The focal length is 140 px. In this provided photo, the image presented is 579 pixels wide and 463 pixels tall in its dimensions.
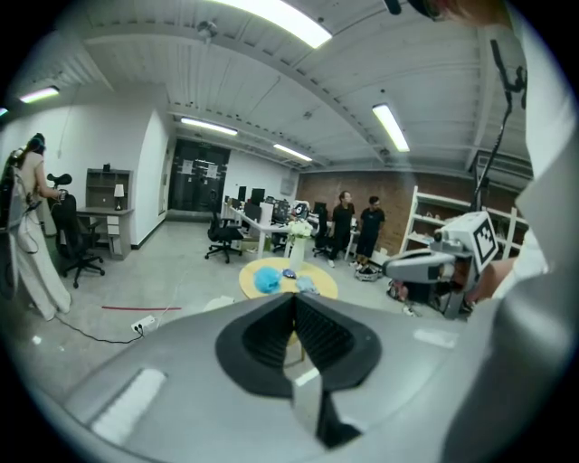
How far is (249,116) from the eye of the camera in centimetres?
247.9

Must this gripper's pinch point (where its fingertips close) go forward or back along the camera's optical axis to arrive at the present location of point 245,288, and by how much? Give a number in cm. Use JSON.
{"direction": "forward", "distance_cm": 51.9}

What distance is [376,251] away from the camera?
3.23m

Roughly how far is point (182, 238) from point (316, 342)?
11.361 ft

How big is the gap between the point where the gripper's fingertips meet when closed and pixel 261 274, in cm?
62.1

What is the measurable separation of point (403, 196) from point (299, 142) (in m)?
3.11

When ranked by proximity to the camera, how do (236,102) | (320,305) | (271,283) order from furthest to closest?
(236,102) > (271,283) > (320,305)

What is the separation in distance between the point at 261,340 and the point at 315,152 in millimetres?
4718

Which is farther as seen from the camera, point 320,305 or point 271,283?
point 271,283

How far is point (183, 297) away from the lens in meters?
1.14

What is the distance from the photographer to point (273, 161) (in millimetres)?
5348

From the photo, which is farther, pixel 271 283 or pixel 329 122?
pixel 329 122

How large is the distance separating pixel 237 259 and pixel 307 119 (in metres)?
2.97

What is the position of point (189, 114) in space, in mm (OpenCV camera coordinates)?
(-2143, -2349, 1988)

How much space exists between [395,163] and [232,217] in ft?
15.18

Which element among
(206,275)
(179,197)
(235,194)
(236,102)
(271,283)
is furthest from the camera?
(235,194)

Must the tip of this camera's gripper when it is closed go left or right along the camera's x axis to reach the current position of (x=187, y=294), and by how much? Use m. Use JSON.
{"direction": "left", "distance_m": 1.162}

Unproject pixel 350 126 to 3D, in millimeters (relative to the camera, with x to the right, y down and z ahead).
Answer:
(1035, -1715, 1938)

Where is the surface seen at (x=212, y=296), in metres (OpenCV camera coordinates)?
(-0.897, 0.815, 1.323)

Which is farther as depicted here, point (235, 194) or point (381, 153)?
point (235, 194)

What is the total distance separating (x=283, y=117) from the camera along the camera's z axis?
95.43 inches

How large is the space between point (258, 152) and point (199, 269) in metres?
4.32

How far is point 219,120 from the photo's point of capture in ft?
7.85

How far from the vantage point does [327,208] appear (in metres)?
4.73

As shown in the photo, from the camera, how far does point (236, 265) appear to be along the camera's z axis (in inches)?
83.51

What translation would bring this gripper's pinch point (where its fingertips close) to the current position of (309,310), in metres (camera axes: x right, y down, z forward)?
(0.005, 0.006, -0.025)

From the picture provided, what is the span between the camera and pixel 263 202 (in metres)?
2.10
